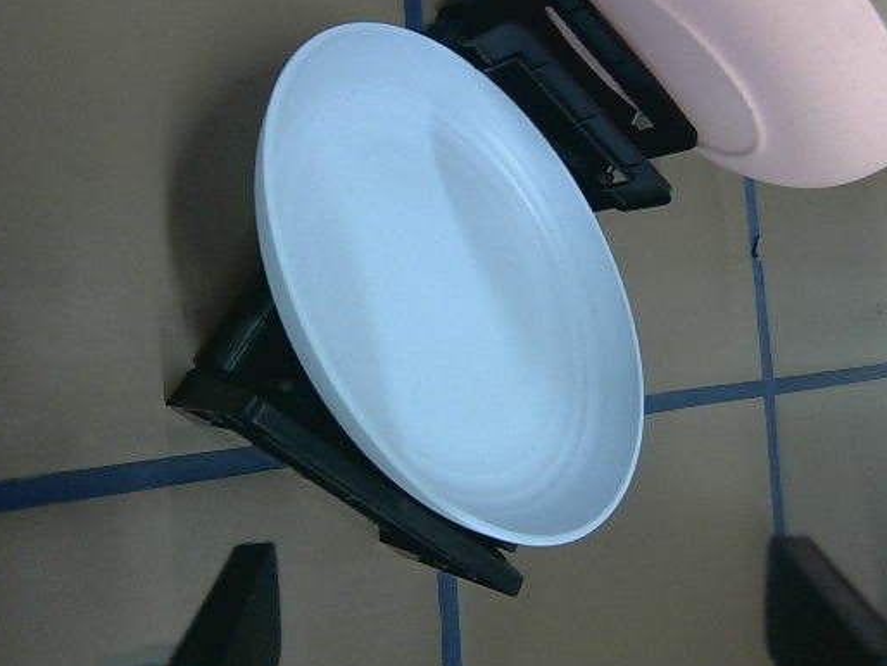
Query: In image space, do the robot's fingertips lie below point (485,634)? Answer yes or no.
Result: No.
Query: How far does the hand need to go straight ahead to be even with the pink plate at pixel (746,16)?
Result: 11.6cm.
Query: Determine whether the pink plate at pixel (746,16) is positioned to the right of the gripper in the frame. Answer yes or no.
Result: Yes.
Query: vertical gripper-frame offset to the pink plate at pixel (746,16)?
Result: Up: 12.9cm.
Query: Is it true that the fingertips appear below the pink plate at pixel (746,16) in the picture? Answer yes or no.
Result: Yes.
